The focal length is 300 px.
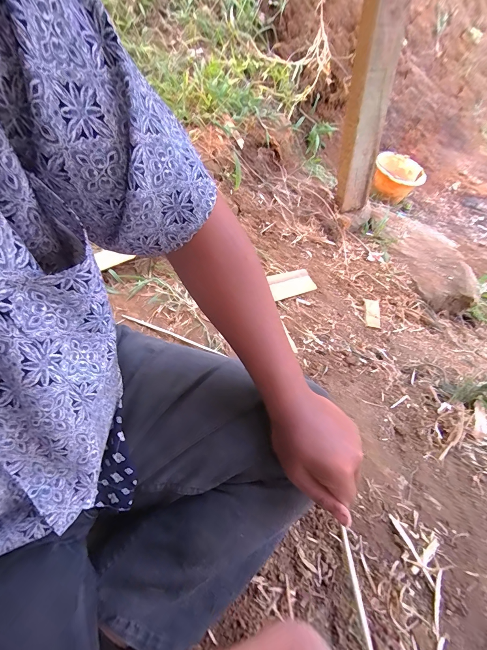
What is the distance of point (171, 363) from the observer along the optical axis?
39.3 centimetres

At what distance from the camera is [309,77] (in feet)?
4.506

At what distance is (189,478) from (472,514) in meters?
0.497

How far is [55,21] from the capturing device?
0.164 meters

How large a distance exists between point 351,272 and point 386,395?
389 millimetres

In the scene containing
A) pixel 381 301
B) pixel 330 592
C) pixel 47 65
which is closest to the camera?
pixel 47 65

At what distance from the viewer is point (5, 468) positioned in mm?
230

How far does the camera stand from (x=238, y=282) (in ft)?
0.925

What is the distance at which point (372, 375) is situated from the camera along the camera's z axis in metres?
0.633

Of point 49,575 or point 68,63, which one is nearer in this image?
point 68,63

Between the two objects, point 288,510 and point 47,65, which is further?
point 288,510

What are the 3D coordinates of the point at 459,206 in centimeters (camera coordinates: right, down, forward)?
(163.0, -89.5, 225.5)

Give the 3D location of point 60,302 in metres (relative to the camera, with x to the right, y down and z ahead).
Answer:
(-0.117, -0.014, 0.191)

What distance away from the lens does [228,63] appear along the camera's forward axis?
1.135m

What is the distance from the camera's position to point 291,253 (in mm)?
854

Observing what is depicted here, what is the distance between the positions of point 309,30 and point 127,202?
178.1 centimetres

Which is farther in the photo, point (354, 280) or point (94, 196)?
point (354, 280)

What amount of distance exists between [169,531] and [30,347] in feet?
0.891

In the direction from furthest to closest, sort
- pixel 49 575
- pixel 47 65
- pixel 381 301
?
pixel 381 301
pixel 49 575
pixel 47 65

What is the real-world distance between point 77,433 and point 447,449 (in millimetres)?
633

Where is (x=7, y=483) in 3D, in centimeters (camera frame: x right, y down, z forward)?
(-18.9, 12.7, 24.0)

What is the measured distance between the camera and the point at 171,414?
1.147 feet

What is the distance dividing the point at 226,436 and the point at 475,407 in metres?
0.568
